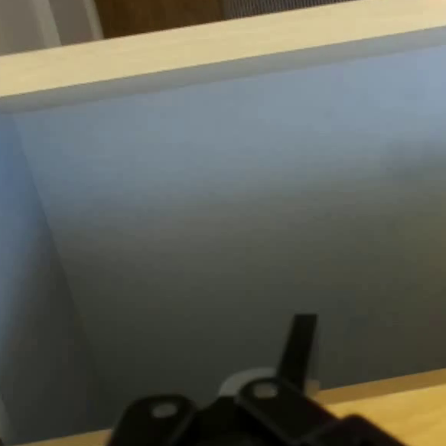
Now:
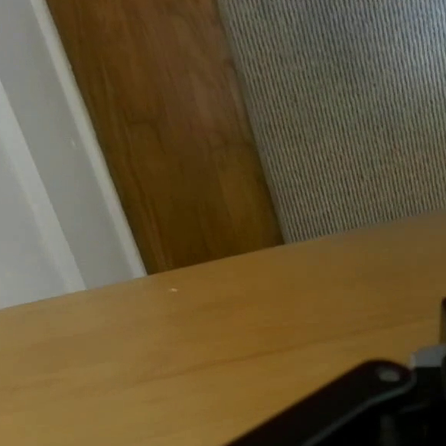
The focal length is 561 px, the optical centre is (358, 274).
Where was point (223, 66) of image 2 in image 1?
hidden
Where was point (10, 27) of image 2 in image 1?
[74, 23]
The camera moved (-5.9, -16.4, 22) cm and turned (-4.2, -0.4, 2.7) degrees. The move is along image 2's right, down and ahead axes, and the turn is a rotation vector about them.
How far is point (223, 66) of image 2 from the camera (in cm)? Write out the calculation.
Match in image 1: hidden, so can't triangulate
Depth ≈ 78.0 cm
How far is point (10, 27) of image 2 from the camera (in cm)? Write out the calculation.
Match in image 1: (74, 23)
Lens distortion: small
Without the rotation = (74, 23) rotated by (4.2, 0.4, -2.7) degrees = (56, -13)
Disparity in x = 56 - 10 = 46 px
Pixels from centre = 56 - 358 = -302 px
Depth = (focal length × move right - pixels from centre × move ahead) / disparity = (561 × (-5.9) - (-302) × 22) / 46 = (-3309.9 - (-6644)) / 46 = 3334.1 / 46 = 72.5 cm
